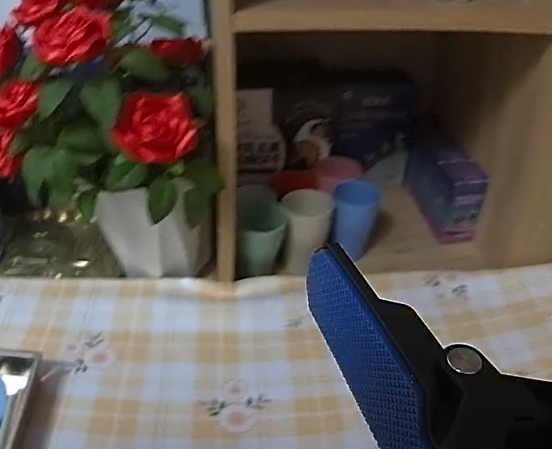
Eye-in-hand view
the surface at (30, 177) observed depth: 18.5 inches
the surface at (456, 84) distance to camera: 32.8 inches
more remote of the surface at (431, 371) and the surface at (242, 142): the surface at (242, 142)
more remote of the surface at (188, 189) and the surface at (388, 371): the surface at (188, 189)
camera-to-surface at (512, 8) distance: 22.5 inches
